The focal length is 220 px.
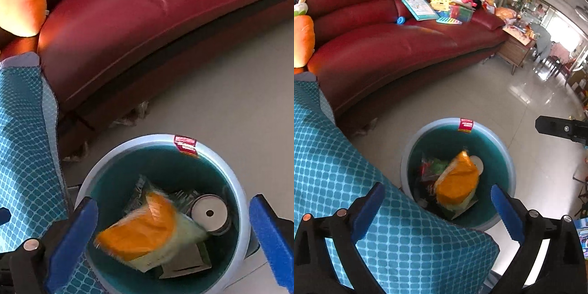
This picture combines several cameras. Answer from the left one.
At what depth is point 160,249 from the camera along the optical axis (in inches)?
9.83

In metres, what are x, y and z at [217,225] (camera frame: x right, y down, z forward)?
(0.097, 0.111, 0.291)

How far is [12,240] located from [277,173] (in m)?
0.66

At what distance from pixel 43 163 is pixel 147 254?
21.4 cm

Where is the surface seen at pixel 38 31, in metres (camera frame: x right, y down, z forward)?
(-0.437, -0.442, 0.718)

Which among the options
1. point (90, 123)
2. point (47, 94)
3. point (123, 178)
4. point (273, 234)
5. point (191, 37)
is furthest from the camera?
point (90, 123)

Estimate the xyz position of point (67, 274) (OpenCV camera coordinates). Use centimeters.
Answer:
(-3.4, 5.2, 7.7)

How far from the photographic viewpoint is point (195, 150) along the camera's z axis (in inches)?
10.67

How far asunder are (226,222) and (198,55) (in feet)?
1.75

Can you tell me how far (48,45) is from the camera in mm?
556

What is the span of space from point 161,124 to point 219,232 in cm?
54.1

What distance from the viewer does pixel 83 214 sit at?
101 millimetres

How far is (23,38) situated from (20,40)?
1.5 cm

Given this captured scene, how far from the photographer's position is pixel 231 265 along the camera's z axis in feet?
0.66

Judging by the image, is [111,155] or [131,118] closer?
[111,155]

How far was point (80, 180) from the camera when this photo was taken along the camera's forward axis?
83.4cm

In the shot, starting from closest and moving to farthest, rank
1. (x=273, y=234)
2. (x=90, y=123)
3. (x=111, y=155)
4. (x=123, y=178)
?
(x=273, y=234) < (x=111, y=155) < (x=123, y=178) < (x=90, y=123)

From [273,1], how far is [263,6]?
56 mm

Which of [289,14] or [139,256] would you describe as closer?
[139,256]

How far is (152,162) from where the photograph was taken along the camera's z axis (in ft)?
1.09

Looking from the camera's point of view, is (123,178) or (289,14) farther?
(289,14)

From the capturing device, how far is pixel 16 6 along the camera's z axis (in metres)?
0.62

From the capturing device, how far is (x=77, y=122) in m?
0.68
